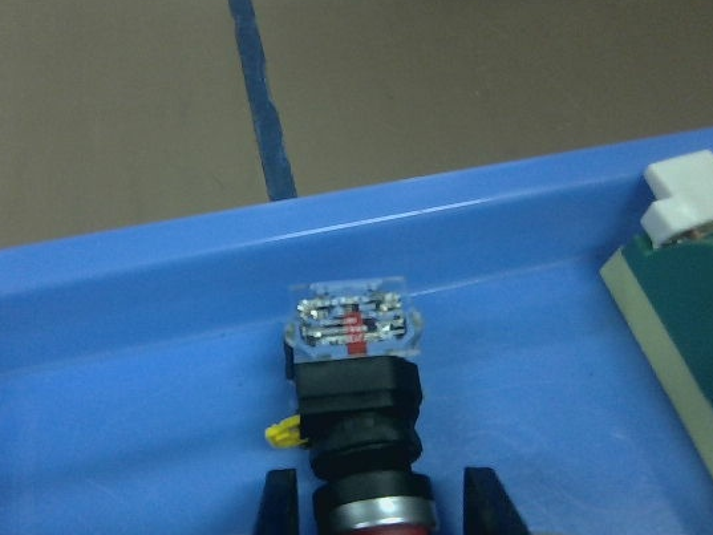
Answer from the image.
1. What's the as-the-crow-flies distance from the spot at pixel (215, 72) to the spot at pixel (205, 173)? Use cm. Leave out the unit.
5.4
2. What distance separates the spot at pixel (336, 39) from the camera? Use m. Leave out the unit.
0.273
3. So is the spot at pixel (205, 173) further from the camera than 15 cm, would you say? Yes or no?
yes
